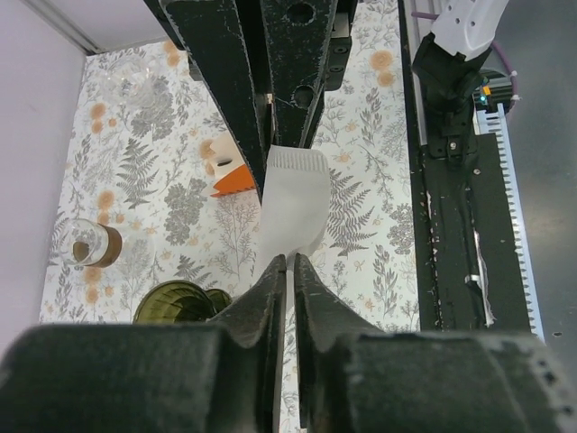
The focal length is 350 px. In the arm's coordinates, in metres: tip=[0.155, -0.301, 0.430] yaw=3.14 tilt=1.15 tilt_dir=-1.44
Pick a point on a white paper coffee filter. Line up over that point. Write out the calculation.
White paper coffee filter: pixel (294, 207)
Going straight down, the gripper lands at: (370, 300)
Error right in the picture ≈ 0.003 m
Error up in the picture ≈ 0.024 m
Picture right, in the arm's axes = (cos(yaw), sin(yaw)) = (cos(3.14), sin(3.14)) = (-1.000, 0.002)
Picture up, in the arm's axes = (-sin(yaw), cos(yaw)) = (-0.002, -1.000)
Move = error right * picture right + error up * picture up = 0.003 * (-1.000, 0.002) + 0.024 * (-0.002, -1.000) = (-0.003, -0.024) m
Target = tip + move = (0.155, -0.301) + (-0.003, -0.024) = (0.152, -0.325) m
Distance to move = sqrt((-0.003)^2 + (-0.024)^2) = 0.024 m
Lined up before the move (within 0.02 m)? 0.024 >= 0.02, so no
